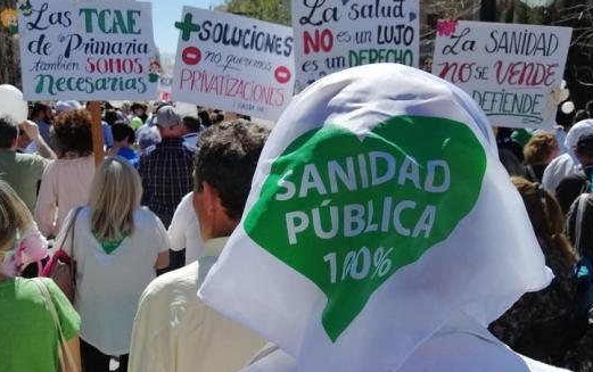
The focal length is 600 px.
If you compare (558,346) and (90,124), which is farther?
(90,124)

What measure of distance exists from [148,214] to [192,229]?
0.94ft

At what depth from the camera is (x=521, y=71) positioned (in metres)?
4.80

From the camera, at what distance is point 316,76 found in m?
4.34

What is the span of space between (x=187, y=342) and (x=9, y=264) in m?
0.74

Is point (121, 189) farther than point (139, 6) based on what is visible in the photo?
No

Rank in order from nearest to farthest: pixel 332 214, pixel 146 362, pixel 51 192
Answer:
pixel 332 214 → pixel 146 362 → pixel 51 192

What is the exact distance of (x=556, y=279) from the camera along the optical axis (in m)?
2.71

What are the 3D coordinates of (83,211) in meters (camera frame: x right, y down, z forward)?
(-1.05, 0.12, 2.91)

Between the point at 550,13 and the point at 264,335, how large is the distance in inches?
849

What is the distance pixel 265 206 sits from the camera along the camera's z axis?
2.33ft

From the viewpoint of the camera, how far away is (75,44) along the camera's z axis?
4.79 meters

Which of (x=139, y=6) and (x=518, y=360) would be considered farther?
(x=139, y=6)

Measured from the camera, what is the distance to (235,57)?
14.8 feet

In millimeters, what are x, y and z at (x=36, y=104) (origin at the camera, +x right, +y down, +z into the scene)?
(-3733, -1180, 8465)

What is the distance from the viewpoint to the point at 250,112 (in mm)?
4517

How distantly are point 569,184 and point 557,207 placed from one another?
1.92m

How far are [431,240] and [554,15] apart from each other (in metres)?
21.3

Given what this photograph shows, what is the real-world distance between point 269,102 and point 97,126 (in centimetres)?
130

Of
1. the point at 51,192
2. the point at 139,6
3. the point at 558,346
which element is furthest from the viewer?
the point at 139,6

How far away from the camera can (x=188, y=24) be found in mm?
4494

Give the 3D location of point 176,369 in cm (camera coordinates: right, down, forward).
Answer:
(-34, 52, 168)

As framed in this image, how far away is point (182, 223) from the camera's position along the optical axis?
3104 mm
